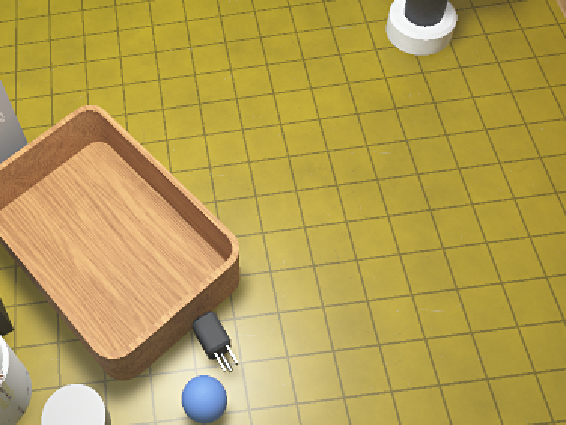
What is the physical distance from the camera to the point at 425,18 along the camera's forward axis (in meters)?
0.87

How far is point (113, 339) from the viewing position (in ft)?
2.40

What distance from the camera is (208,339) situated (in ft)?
2.33

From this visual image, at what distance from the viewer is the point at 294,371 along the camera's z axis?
2.397 ft

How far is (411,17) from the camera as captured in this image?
0.87 metres

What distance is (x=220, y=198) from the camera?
31.84 inches

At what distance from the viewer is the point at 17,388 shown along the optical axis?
2.160 ft

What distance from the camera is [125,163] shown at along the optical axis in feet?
2.69
